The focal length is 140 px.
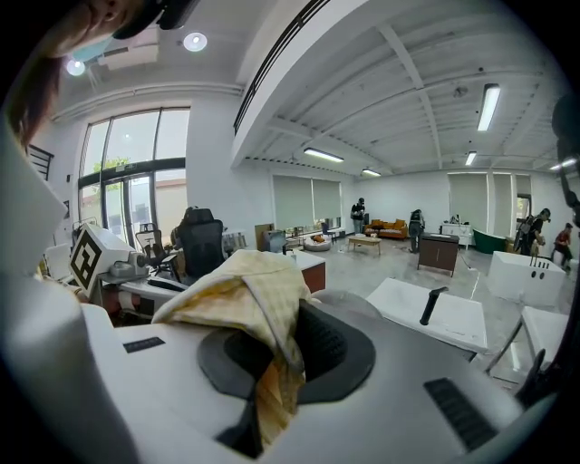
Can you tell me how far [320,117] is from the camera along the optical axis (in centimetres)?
190.3

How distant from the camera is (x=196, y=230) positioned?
4.475 ft

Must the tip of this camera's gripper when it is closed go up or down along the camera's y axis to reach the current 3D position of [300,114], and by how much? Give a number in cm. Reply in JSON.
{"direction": "up", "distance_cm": 199.7}

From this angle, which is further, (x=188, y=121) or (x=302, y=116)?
(x=188, y=121)

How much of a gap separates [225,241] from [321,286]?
8.074 ft

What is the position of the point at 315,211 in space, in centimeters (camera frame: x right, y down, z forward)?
(95.2, -81.2, 512.6)

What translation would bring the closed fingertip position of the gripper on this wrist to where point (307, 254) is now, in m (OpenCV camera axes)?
(0.213, 0.208, 1.545)

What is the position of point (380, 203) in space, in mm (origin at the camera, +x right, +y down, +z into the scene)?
(3725, -1230, 5064)

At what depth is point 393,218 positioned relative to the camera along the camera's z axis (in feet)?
15.397

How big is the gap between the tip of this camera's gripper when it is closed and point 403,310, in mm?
845

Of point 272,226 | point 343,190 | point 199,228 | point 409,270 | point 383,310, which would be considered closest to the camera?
point 383,310

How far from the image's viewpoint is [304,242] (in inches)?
177.48

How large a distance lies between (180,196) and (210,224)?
2.883 metres

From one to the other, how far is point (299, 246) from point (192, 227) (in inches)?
139.84

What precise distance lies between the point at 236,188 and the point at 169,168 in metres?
1.918

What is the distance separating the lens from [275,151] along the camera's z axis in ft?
10.743

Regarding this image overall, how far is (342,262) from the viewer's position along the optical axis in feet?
10.608

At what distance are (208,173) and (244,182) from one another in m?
0.963

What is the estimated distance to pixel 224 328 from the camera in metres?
0.063

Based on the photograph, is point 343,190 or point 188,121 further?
point 343,190

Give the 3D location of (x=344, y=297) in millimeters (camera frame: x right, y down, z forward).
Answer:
(143, 172, 329)

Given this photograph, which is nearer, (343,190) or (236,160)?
(236,160)

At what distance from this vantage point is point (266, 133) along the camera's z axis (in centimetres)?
237.1

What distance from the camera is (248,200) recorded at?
12.124 ft

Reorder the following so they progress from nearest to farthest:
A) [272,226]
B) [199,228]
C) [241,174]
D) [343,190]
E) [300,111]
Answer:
[199,228], [300,111], [241,174], [272,226], [343,190]

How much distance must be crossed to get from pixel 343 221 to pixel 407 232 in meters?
2.650

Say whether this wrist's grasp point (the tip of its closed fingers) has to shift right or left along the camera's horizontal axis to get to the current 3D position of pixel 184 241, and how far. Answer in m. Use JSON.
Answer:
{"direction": "left", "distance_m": 1.165}
